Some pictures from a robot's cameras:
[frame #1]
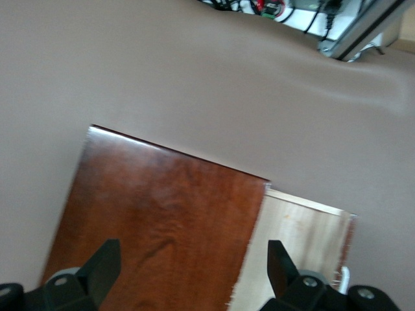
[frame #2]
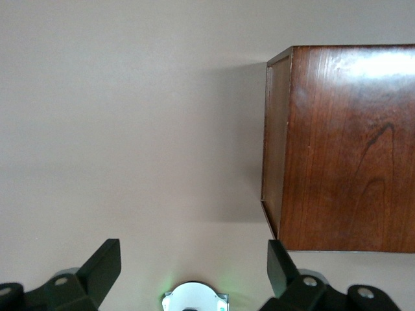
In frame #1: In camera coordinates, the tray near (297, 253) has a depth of 40.8 centimetres.
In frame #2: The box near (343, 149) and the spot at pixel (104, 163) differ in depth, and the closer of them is the box near (343, 149).
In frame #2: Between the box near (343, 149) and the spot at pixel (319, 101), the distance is 8.8 centimetres.
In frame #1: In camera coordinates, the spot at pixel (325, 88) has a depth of 53.7 centimetres.
